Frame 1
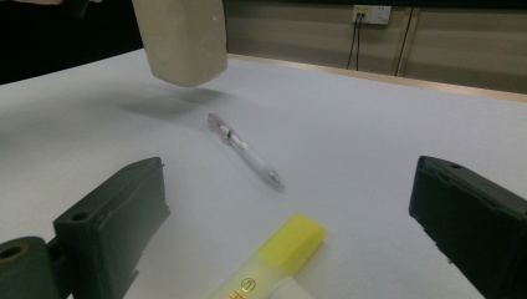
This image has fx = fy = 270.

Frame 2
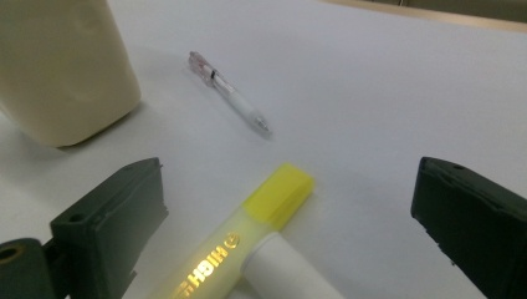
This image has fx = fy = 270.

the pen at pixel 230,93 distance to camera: 22.7 cm
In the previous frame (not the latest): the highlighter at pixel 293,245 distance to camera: 15.2 cm
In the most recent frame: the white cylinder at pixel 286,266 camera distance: 10.9 cm
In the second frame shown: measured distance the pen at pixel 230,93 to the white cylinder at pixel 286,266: 15.4 cm
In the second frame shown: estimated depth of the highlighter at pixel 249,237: 12.8 cm
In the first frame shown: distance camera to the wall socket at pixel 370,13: 130.8 cm
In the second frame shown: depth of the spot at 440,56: 27.1 cm
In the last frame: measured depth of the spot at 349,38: 30.6 cm
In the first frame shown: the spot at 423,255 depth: 16.0 cm
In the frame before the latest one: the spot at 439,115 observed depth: 30.9 cm
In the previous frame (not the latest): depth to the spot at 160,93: 39.4 cm
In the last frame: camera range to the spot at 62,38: 15.4 cm
